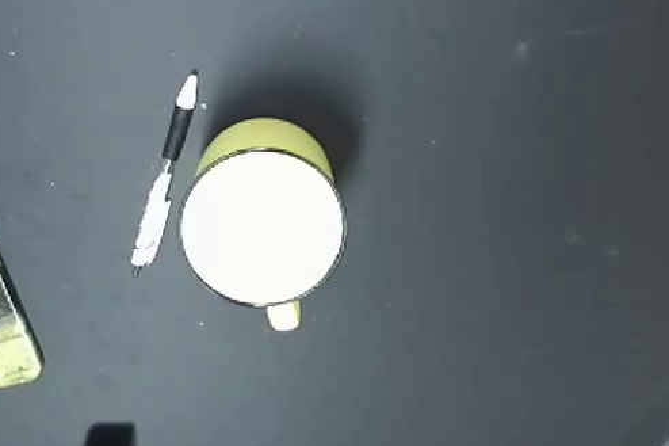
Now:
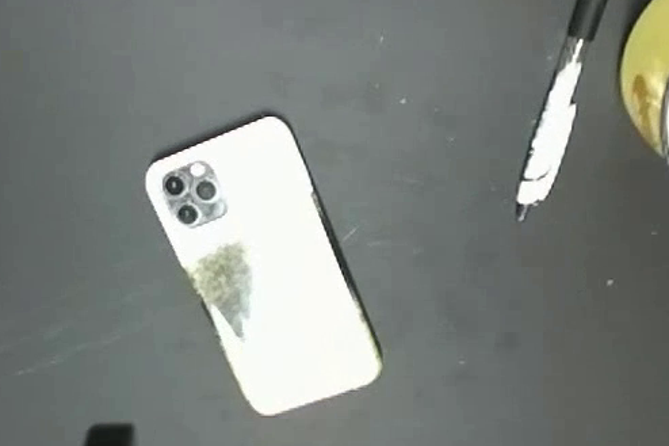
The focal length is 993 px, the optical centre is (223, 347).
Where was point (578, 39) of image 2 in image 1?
[167, 159]
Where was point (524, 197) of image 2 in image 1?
[137, 260]
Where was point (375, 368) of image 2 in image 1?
[37, 369]
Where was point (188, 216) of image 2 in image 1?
out of view
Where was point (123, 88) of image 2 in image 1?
out of view
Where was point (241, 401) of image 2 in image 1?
out of view
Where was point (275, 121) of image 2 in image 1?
out of view
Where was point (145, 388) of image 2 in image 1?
out of view
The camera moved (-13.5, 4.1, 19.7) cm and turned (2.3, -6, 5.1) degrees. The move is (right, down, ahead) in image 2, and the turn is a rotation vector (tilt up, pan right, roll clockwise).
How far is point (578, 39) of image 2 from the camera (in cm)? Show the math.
In image 1: (167, 159)
Lens distortion: small
With the camera's turn undone = (167, 159) rotated by (-2.3, 6, -5.1) degrees = (256, 201)
Disparity in x = 256 - 578 = -322 px
Pixels from centre = 256 - 223 = 33 px
Depth = (focal length * move right - pixels from centre * move ahead) / disparity = (993 * (-13.5) - 33 * 19.7) / (-322) = (-13405.5 - 650.1) / (-322) = -14055.6 / (-322) = 43.7 cm
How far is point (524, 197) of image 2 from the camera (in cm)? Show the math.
In image 1: (137, 260)
Lens distortion: small
With the camera's turn undone = (137, 260) rotated by (-2.3, 6, -5.1) degrees = (236, 304)
Disparity in x = 236 - 524 = -288 px
Pixels from centre = 236 - 223 = 13 px
Depth = (focal length * move right - pixels from centre * move ahead) / disparity = (993 * (-13.5) - 13 * 19.7) / (-288) = (-13405.5 - 256.1) / (-288) = -13661.6 / (-288) = 47.4 cm
